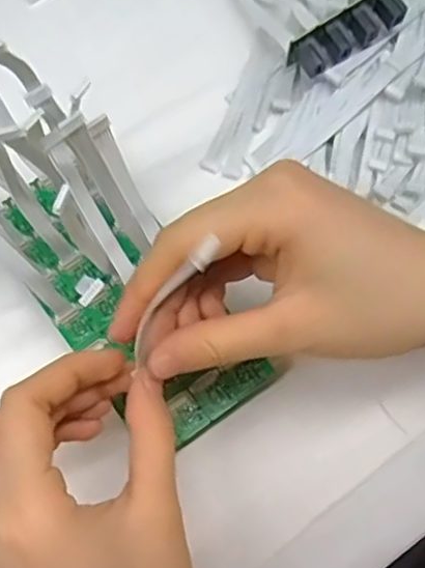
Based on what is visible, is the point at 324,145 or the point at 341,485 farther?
the point at 324,145

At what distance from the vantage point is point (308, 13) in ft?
1.214

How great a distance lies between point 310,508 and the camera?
0.990 feet

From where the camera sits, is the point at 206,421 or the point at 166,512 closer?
the point at 166,512

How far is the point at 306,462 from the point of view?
1.000 feet

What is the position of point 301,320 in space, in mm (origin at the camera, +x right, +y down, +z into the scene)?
(31, 13, 232)

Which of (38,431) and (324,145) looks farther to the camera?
(324,145)

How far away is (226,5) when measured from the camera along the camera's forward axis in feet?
1.255

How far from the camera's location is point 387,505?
30.4 cm

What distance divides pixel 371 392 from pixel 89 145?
6.51 inches

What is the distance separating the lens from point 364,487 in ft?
0.996

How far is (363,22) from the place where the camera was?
1.137 ft

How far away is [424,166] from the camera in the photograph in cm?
34.0

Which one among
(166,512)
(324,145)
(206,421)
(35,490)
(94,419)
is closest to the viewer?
(35,490)

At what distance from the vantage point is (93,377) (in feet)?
0.792

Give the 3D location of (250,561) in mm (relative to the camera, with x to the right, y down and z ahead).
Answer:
(18, 128, 294)

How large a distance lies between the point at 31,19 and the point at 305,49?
0.522 feet

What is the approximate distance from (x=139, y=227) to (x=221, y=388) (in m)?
0.080

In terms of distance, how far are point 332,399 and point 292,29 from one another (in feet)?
0.635

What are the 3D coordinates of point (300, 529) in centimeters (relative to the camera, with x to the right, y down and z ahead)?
(4.1, 11.5, 30.0)

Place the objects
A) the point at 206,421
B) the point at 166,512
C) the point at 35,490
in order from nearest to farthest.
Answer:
the point at 35,490, the point at 166,512, the point at 206,421

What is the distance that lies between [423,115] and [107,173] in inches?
6.78

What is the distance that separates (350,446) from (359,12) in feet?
0.699
